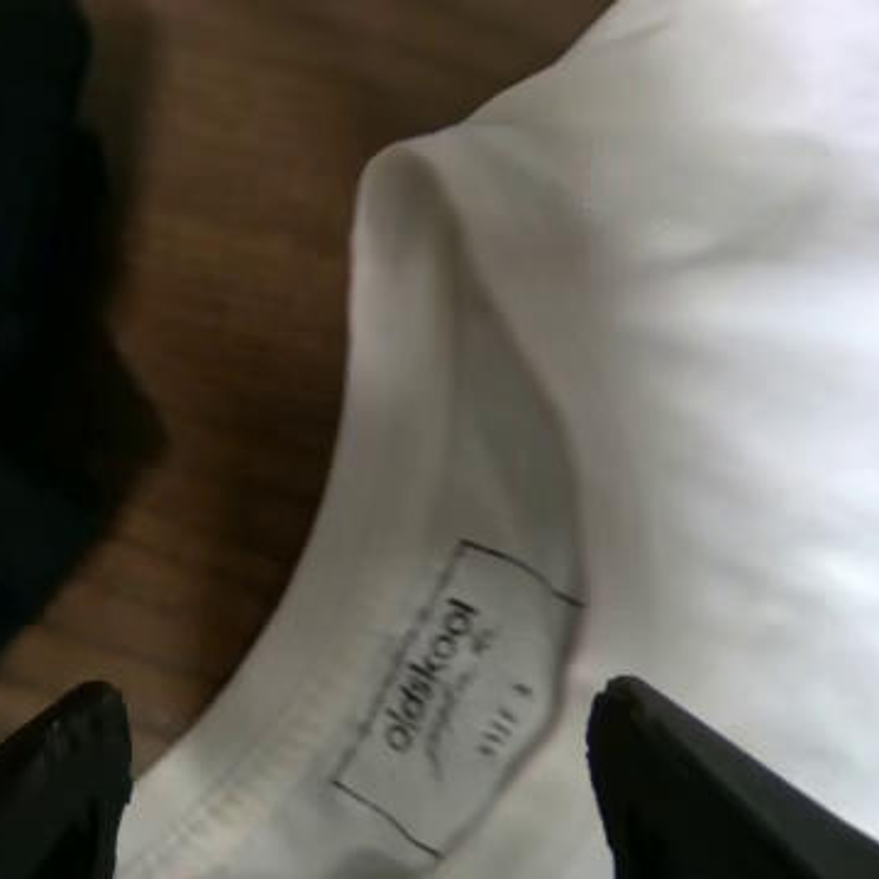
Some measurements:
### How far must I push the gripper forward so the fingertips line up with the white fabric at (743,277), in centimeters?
Approximately 10.2 centimeters.

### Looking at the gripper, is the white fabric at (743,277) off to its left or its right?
Right.

